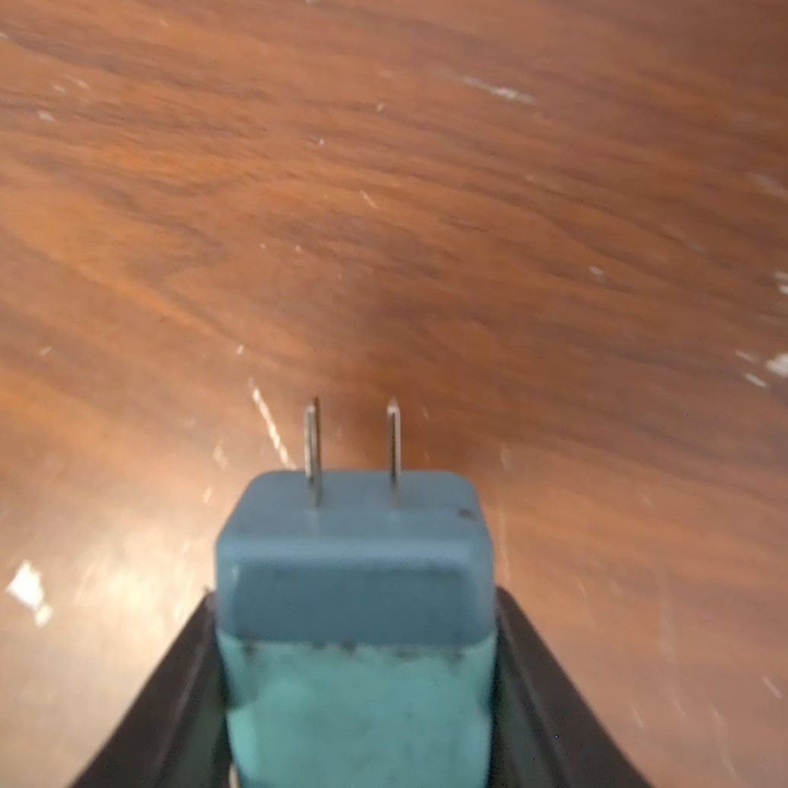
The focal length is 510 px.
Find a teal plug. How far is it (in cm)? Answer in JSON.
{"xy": [354, 557], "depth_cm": 6.6}
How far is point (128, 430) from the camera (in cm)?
13.4
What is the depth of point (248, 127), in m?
0.121
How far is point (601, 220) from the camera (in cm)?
11.4
